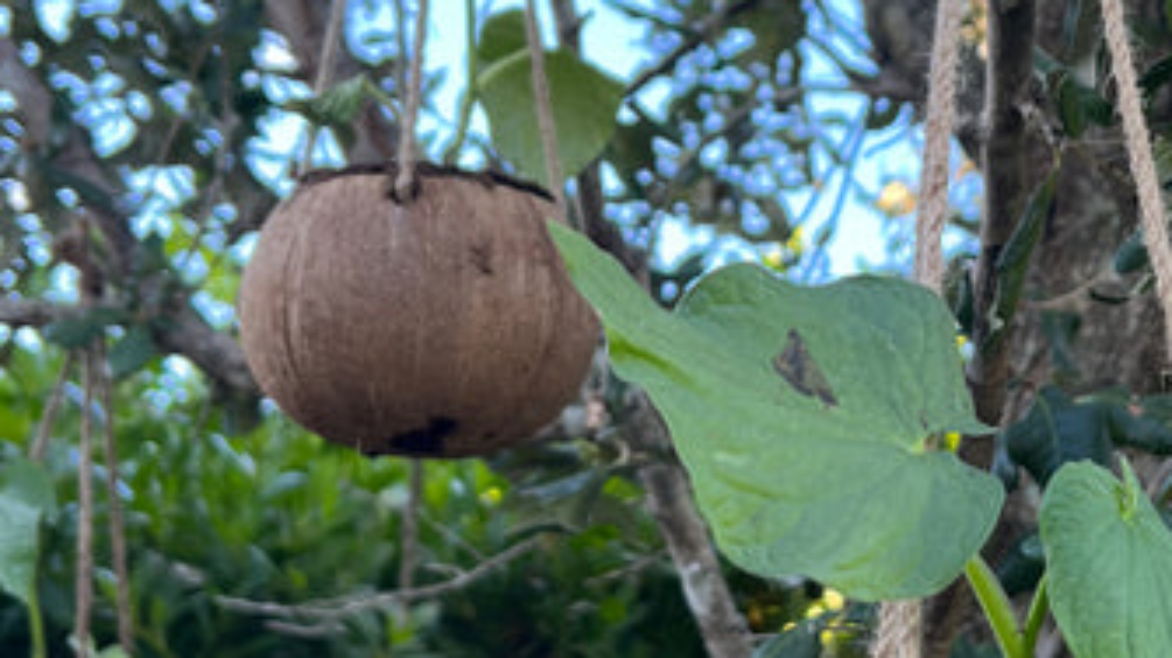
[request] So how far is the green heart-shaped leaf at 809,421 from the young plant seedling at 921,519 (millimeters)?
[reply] around 28 millimeters
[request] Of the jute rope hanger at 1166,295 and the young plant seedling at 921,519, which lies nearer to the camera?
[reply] the young plant seedling
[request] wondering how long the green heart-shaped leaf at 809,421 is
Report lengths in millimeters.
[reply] around 97 millimeters
